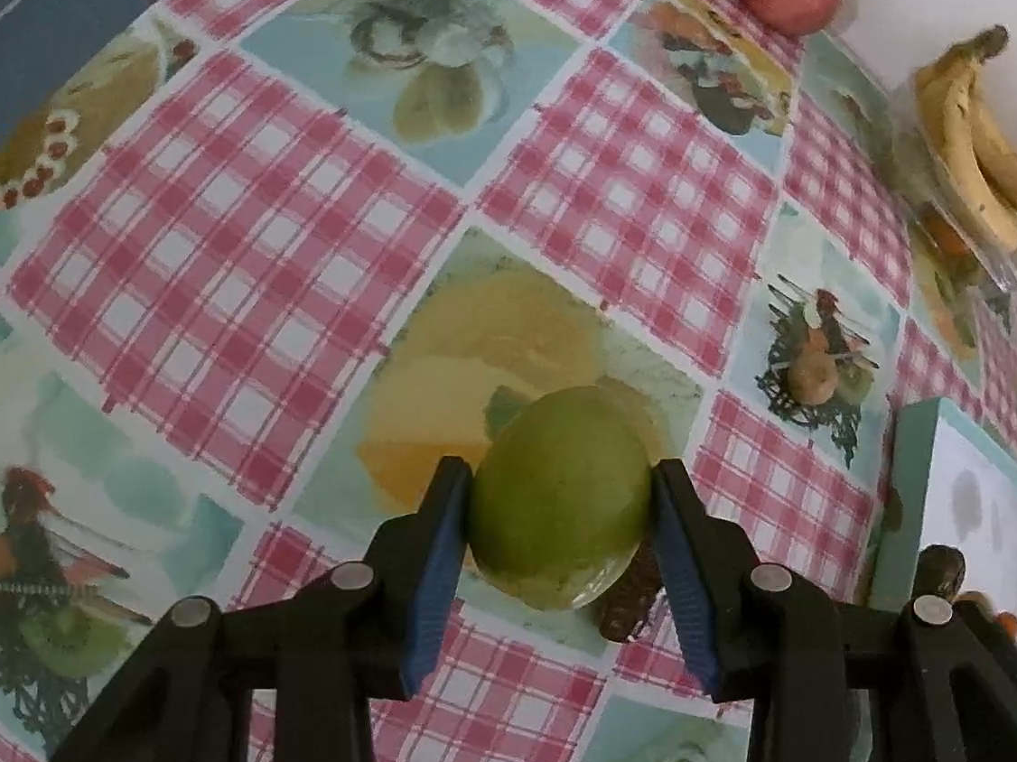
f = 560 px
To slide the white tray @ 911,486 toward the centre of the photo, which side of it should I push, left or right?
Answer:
right
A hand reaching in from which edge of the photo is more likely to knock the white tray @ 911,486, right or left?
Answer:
right
